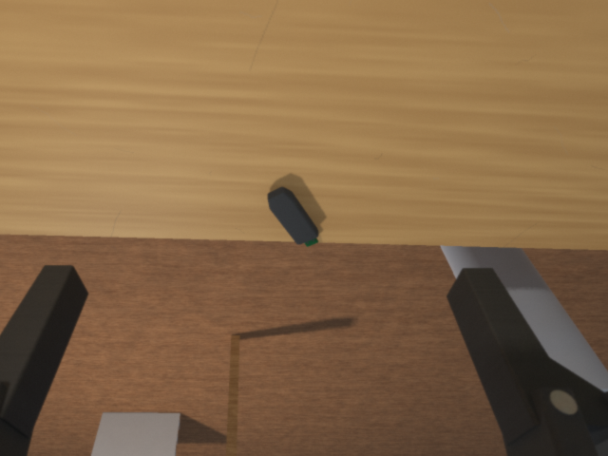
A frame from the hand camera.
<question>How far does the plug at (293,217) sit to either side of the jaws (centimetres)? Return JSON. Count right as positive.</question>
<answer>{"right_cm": 1.5}</answer>
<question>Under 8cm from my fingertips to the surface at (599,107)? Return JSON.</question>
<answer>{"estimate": false}</answer>
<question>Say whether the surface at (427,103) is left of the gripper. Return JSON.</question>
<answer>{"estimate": false}</answer>
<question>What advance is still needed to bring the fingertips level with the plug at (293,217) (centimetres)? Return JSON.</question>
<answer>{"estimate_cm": 9.0}</answer>
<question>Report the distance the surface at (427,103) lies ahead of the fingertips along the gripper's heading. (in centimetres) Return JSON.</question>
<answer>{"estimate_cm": 10.1}</answer>
